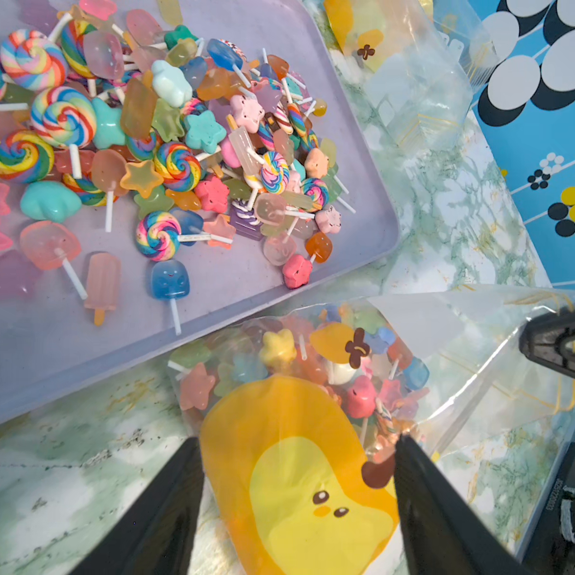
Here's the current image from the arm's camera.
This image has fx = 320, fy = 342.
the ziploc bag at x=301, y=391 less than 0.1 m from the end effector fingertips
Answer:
yes
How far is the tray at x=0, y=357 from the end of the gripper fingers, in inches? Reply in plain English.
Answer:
Straight-line range from the fingertips to the tray at x=0, y=357: 5.5 in.
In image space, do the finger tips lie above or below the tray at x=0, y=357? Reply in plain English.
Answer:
In the image, the finger tips are below the tray at x=0, y=357.
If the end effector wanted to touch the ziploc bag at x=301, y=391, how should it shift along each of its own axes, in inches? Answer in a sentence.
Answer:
Using the gripper's own axes, the move from the fingertips to the ziploc bag at x=301, y=391 is 0.2 in to the right, 1.1 in down and 1.9 in forward.
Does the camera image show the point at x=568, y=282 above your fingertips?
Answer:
Yes.
